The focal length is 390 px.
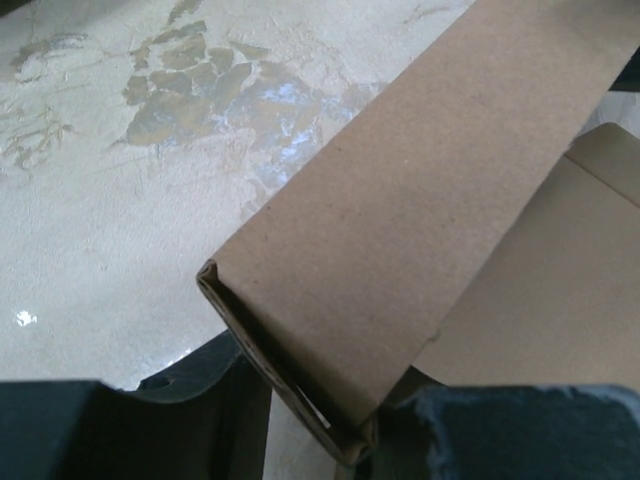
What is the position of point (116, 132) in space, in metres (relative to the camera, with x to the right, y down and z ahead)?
(-0.112, -0.059, 0.215)

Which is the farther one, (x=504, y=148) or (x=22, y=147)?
(x=22, y=147)

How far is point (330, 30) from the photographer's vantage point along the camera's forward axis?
9.56 inches

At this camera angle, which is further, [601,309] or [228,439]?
[601,309]

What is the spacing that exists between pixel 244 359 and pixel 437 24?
0.248 m

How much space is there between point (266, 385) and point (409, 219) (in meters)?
0.060

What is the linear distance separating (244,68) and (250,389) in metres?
0.199

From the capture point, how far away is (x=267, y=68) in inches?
9.14

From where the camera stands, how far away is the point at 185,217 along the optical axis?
0.203 metres

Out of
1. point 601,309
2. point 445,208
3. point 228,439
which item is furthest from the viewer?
point 601,309

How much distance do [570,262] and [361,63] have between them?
0.161 m

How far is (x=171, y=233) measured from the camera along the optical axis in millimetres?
200

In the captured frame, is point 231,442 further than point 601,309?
No

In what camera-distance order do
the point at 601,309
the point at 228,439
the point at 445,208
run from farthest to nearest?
the point at 601,309, the point at 445,208, the point at 228,439

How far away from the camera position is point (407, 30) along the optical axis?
0.246 m

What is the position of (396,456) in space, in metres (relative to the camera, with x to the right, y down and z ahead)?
(0.009, 0.025, 0.045)

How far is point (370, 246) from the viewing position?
87mm

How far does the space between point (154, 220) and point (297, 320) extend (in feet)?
0.479

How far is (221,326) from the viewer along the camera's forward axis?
0.615 ft

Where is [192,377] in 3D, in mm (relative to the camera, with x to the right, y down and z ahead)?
(-25, 27, 77)

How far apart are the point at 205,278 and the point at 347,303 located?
32 millimetres

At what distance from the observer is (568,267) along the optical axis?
187mm

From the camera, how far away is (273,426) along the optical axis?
17.6 centimetres
